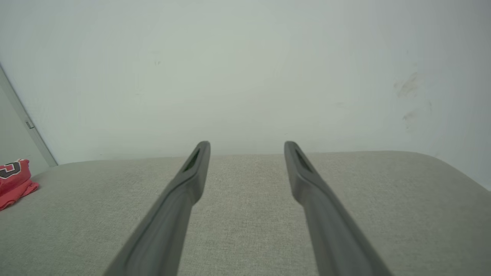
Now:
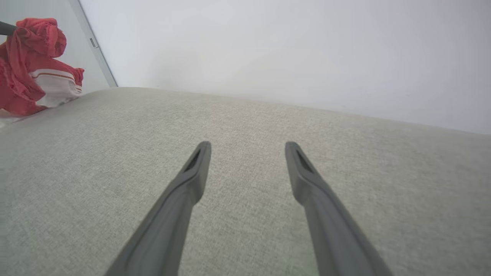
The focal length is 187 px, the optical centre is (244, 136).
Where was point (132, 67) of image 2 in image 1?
[72, 142]
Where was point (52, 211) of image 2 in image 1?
[63, 262]
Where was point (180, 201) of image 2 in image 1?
on the gripper
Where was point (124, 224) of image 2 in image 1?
[118, 252]
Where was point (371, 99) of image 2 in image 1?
[268, 140]
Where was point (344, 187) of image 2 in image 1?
[235, 200]
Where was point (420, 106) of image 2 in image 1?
[296, 139]
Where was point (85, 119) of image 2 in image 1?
[52, 199]
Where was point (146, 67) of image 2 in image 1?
[88, 140]
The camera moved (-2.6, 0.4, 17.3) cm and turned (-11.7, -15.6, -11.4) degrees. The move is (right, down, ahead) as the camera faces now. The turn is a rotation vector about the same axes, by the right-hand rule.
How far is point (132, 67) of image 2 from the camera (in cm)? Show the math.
Same point in image 1: (72, 142)
Lens distortion: too large to triangulate
Estimated depth ≈ 71.8 cm
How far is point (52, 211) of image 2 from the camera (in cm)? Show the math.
Same point in image 1: (63, 262)
Lens distortion: too large to triangulate
Estimated depth ≈ 15.8 cm
